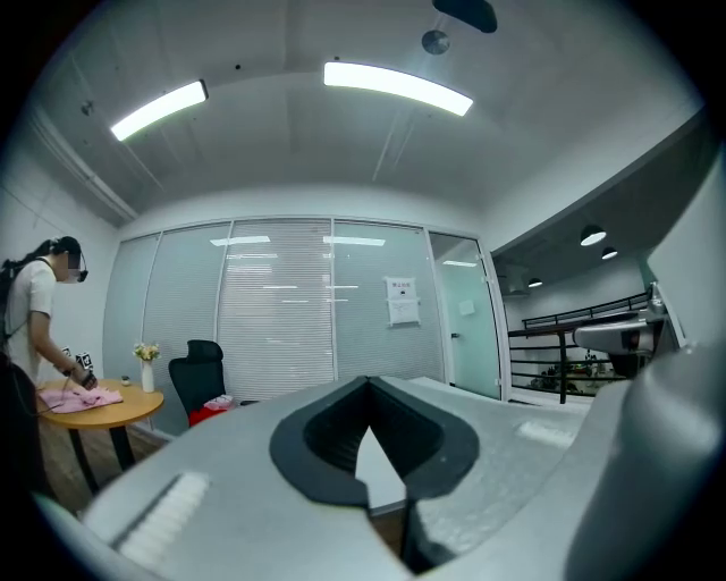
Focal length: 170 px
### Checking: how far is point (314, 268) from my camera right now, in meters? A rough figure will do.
1.5m.

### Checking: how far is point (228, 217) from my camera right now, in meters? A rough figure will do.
1.4m.

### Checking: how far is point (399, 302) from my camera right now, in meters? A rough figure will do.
1.6m.

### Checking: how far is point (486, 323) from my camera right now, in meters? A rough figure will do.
2.0m.

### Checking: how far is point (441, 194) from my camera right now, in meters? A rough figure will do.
2.1m.

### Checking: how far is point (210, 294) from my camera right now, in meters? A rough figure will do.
1.3m.

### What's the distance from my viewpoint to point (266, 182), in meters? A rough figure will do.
Close to 1.6m.

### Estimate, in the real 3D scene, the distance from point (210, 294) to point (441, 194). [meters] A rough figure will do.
About 3.0m, straight-line.

